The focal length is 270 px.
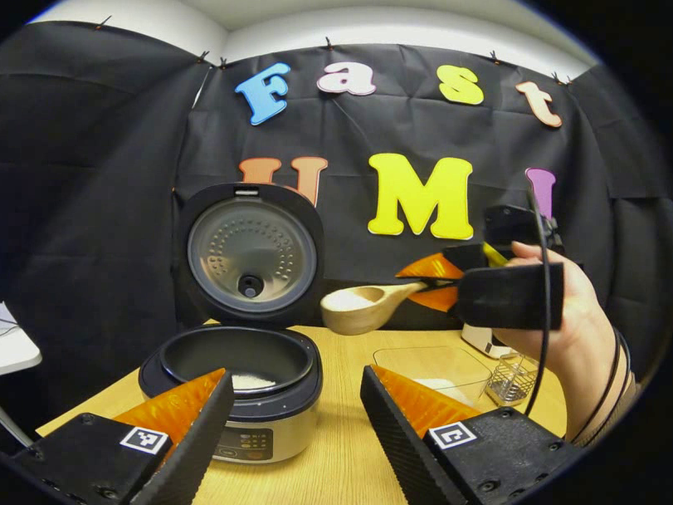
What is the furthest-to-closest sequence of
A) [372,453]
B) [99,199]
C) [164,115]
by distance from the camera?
[164,115] > [99,199] > [372,453]

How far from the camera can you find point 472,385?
0.296 metres

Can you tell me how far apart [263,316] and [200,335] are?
98 mm

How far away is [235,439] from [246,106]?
1.100 metres

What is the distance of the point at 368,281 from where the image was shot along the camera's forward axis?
0.781m

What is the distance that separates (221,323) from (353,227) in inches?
20.85

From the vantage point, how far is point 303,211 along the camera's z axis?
0.321m

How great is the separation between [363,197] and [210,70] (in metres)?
0.997

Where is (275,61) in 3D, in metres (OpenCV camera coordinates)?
(-0.214, -0.917, 0.809)

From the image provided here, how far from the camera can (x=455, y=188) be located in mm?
724

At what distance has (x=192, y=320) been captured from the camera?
81.9 cm

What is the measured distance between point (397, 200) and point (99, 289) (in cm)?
101.3

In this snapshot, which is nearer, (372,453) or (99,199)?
(372,453)

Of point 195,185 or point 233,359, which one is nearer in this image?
point 233,359

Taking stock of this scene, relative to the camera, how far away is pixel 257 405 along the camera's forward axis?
0.189m

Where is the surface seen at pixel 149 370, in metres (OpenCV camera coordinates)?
(-0.185, 0.137, 0.192)

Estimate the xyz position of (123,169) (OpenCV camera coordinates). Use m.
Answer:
(-0.701, -0.335, 0.628)

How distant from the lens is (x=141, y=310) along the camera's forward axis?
72.0cm

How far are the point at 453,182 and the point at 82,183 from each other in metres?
1.169

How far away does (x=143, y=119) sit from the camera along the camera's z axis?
0.645 m

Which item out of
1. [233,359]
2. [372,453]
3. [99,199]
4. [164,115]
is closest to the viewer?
[372,453]

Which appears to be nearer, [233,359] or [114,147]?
[233,359]

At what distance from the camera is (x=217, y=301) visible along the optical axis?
13.55 inches
